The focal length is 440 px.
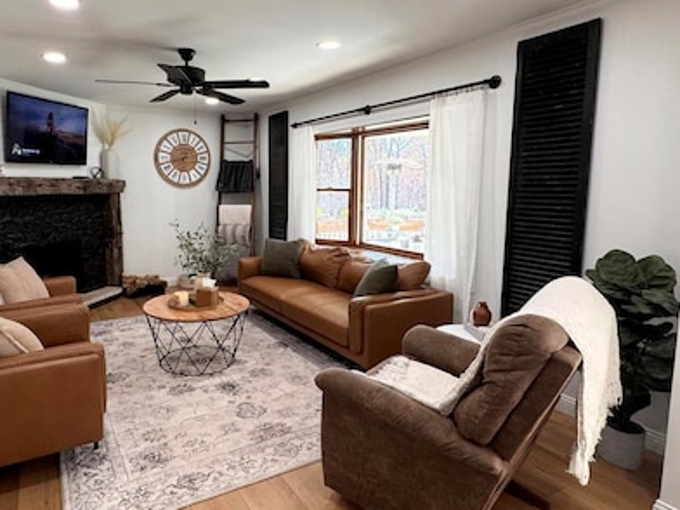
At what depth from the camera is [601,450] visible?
2.67 metres

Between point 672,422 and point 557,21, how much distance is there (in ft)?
7.36

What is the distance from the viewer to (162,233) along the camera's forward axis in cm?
565

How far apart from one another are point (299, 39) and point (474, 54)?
4.22ft

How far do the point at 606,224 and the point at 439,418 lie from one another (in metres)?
1.79

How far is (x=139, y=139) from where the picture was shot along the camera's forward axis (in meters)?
5.29

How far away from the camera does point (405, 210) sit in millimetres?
4291

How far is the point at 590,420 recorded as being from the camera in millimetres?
1709

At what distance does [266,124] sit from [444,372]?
4355 millimetres

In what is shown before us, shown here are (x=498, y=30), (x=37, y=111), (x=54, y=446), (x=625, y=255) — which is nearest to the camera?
(x=54, y=446)

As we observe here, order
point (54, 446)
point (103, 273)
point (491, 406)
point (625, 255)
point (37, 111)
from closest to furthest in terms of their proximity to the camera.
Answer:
point (491, 406)
point (54, 446)
point (625, 255)
point (37, 111)
point (103, 273)

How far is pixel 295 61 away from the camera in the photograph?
3.58 m

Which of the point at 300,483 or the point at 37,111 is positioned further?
the point at 37,111

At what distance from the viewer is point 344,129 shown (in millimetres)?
4704

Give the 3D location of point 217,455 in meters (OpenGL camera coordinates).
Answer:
(-0.66, -1.04, -2.26)

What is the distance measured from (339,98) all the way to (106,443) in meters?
3.76

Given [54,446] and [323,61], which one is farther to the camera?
[323,61]

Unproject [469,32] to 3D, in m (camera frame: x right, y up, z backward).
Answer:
(0.83, 1.52, -3.13)

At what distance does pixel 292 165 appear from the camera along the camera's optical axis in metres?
5.18

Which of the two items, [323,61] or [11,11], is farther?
[323,61]

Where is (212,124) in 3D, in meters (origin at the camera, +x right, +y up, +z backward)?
(-1.82, 1.84, -5.88)

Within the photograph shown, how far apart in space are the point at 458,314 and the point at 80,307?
274 centimetres

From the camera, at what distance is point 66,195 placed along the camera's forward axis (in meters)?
4.42
